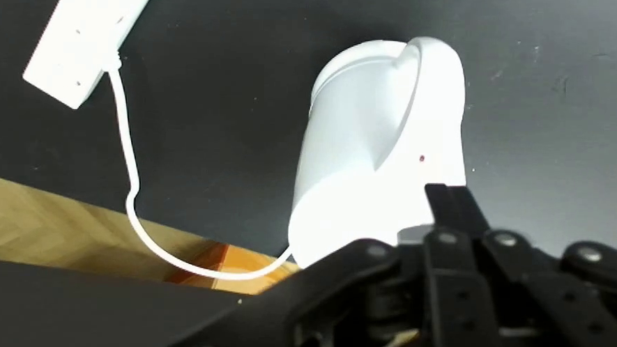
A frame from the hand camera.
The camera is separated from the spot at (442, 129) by 12.0 in.
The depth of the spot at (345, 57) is 17.3 in.
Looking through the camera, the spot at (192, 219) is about 23.9 in away.
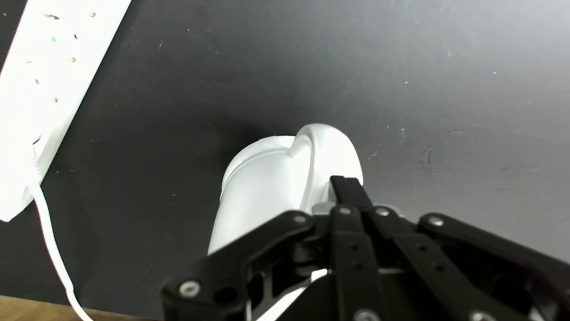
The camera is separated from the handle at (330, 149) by 8.2 in.
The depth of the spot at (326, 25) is 11.5 in.
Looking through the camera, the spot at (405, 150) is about 14.0 in away.
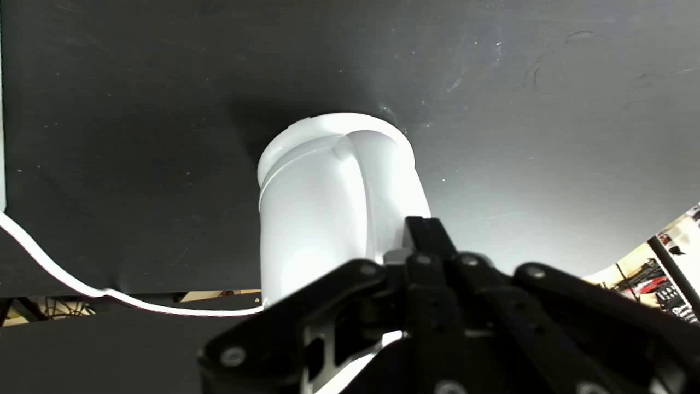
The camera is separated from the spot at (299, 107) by 11.7 in.
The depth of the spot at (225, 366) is 3.2 in.
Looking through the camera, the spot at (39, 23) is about 8.9 in away.
